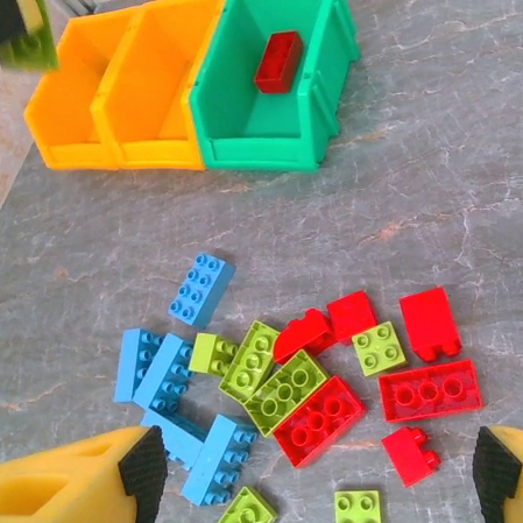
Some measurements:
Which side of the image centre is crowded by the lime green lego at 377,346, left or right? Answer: right
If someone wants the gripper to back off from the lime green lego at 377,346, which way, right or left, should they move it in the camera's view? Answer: left
